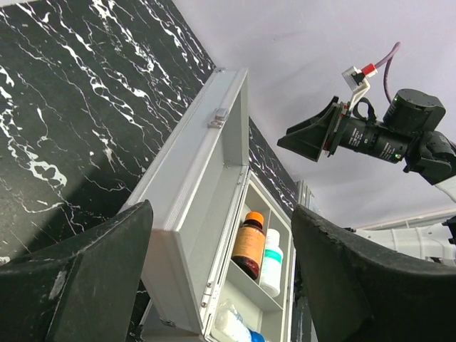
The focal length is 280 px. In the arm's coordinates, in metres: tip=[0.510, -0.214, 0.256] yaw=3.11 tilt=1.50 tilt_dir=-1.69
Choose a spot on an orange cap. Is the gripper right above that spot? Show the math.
Orange cap: at (254, 215)
Where the gripper would land: (178, 222)
Gap right in the picture ≈ 0.229 m
Gap up in the picture ≈ 0.117 m
Picture right, in the arm's axes = (cos(yaw), sin(yaw)) = (cos(3.11), sin(3.11)) = (-1.000, 0.032)
Picture up, in the arm's axes = (-sin(yaw), cos(yaw)) = (-0.032, -1.000)
Move = gap right × picture right + gap up × picture up = 0.229 × (-1.000, 0.032) + 0.117 × (-0.032, -1.000) = (-0.233, -0.110) m
Target = tip + move = (0.510, -0.214) + (-0.233, -0.110) = (0.277, -0.324) m
Distance to move = √((-0.233)² + (-0.110)²) = 0.258 m
Lined up (within 0.02 m)? 0.258 ≥ 0.02, so no
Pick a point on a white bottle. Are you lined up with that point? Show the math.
White bottle: at (271, 268)
Where the gripper would land: (178, 222)
Gap right in the picture ≈ 0.256 m
Gap up in the picture ≈ 0.041 m (measured parallel to the ground, though from here the point appears below the landing spot)
Picture right, in the arm's axes = (cos(yaw), sin(yaw)) = (cos(3.11), sin(3.11)) = (-1.000, 0.032)
Picture up, in the arm's axes = (-sin(yaw), cos(yaw)) = (-0.032, -1.000)
Move = gap right × picture right + gap up × picture up = 0.256 × (-1.000, 0.032) + 0.041 × (-0.032, -1.000) = (-0.257, -0.033) m
Target = tip + move = (0.510, -0.214) + (-0.257, -0.033) = (0.253, -0.247) m
Distance to move = √((-0.257)² + (-0.033)²) = 0.259 m
Lined up (within 0.02 m)? 0.259 ≥ 0.02, so no
